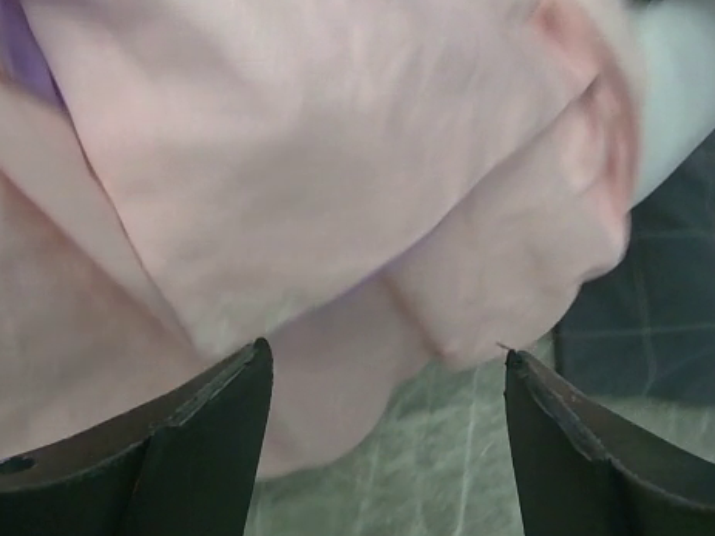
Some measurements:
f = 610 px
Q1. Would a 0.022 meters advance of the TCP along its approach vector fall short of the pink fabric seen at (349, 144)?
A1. Yes

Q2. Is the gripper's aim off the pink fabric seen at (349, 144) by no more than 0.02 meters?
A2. No

